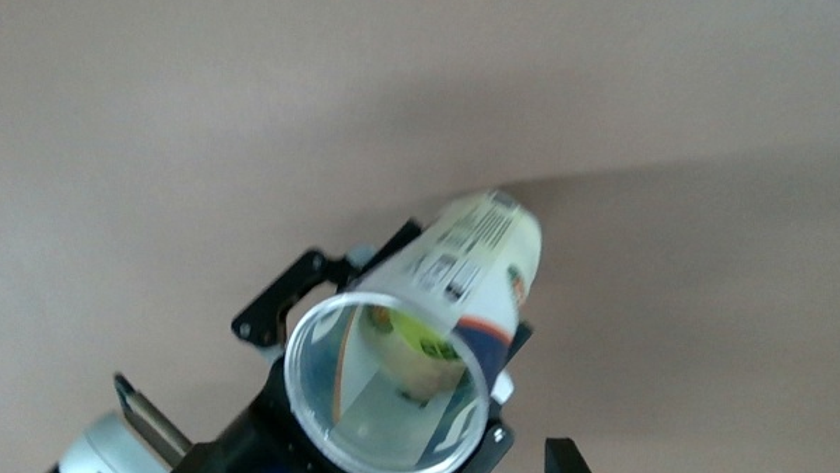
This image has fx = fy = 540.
I need the distance from the fingertips to the can at [394, 362]. In centimetres, please. Answer in a sentence.
It measures 7.1 centimeters.
